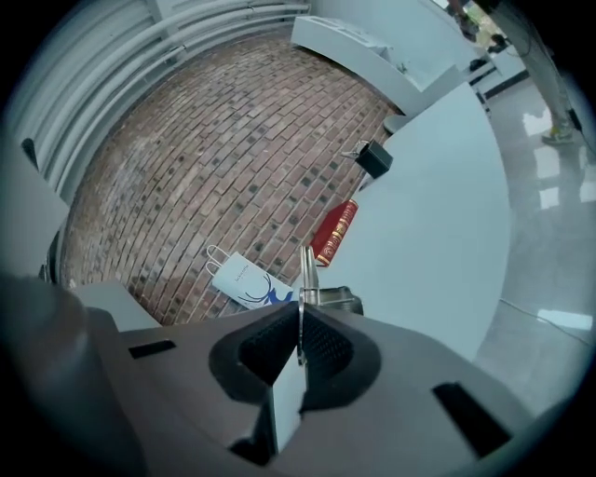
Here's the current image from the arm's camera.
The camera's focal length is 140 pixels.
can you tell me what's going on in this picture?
it's a fisheye view from above a gripper, looking at a pale surface and some brick, with a red book-like item, a small black box-shaped thing and a white bag with handles in view.
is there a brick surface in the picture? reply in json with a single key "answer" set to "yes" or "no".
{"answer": "yes"}
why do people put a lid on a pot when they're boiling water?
the lid keeps heat in, so the water boils faster.
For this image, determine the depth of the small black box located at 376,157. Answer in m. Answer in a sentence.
It's roughly 0.442 m from the lens.
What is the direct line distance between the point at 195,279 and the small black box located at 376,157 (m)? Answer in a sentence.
It comes to 0.902 m.
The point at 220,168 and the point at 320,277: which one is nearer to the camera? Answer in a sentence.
The point at 320,277 is closer.
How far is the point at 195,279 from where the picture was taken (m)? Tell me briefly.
0.539 m or so.
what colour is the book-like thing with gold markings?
it's dark red.
